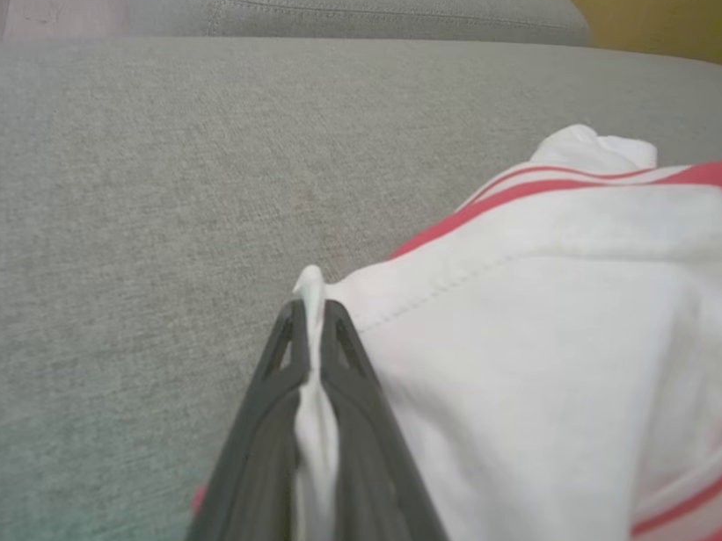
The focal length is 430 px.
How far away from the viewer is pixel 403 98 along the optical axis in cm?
21.5

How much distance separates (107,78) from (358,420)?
18.7cm

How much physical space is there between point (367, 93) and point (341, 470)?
18.7cm

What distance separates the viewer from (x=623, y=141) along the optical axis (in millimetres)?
164

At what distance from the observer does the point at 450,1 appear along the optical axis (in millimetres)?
478

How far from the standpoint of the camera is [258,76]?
203 mm

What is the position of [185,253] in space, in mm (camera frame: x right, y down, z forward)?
(-52, -5, 121)

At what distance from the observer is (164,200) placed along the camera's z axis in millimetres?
132

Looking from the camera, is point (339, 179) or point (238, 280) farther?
point (339, 179)

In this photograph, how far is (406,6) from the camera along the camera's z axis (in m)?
0.45

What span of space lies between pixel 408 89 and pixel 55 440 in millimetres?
211

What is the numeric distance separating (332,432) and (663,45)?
75.3cm

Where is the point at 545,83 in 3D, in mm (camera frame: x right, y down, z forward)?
(111, -113, 272)

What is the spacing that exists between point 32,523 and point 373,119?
0.597 ft

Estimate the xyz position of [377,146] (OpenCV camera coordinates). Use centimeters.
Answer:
(0.6, -5.1, 17.9)

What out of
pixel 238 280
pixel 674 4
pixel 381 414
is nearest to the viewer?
pixel 381 414

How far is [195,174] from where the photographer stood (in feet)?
0.47

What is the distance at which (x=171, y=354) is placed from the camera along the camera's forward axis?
10.1 centimetres

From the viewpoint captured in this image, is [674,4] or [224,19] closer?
[224,19]

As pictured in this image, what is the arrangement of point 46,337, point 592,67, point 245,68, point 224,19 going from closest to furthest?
point 46,337
point 245,68
point 592,67
point 224,19

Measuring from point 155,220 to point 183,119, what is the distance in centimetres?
5.9

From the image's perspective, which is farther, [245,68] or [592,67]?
[592,67]

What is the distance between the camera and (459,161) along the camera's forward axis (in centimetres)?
18.5
